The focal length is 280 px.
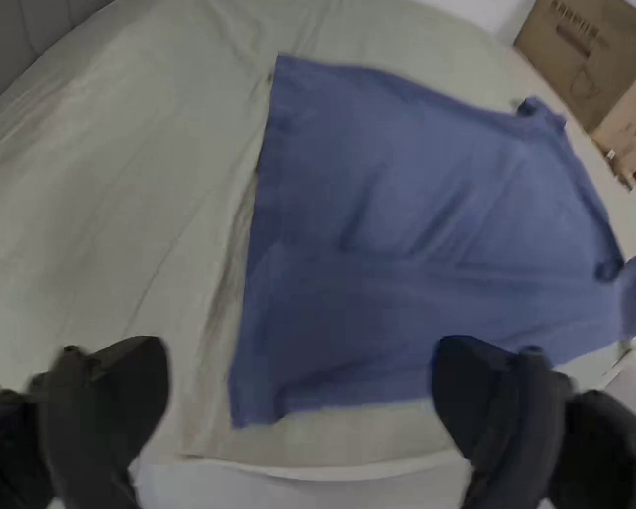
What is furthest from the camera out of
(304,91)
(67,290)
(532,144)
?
(532,144)

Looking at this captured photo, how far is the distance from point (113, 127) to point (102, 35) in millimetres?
330

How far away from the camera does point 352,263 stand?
0.214 m

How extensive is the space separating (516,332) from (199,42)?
1.784 ft

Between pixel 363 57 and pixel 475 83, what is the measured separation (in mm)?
248

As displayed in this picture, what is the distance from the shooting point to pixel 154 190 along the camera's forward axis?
0.205 m

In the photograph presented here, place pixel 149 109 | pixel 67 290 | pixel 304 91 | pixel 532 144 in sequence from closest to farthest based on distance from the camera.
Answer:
pixel 67 290 < pixel 149 109 < pixel 304 91 < pixel 532 144

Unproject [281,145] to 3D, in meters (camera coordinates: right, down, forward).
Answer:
(-0.035, -0.103, 0.248)

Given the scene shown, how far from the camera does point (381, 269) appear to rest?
217 millimetres

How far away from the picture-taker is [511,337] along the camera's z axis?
0.215 meters

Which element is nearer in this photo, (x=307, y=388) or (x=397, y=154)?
(x=307, y=388)

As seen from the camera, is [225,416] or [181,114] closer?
[225,416]

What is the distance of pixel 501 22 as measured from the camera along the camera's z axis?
2.321ft

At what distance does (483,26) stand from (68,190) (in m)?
1.389

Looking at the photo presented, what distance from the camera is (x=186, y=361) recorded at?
6.47 inches

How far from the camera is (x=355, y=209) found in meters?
0.234

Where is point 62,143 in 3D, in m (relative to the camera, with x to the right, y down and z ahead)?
(-0.279, -0.112, 0.199)

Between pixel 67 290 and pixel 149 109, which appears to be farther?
pixel 149 109

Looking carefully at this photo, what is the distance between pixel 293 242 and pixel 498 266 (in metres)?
0.205

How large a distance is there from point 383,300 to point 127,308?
187 millimetres

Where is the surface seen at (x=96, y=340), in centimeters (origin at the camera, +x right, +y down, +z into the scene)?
(-15.5, 6.8, 15.1)

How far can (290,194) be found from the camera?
228 millimetres

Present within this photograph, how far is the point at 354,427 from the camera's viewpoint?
0.172 metres
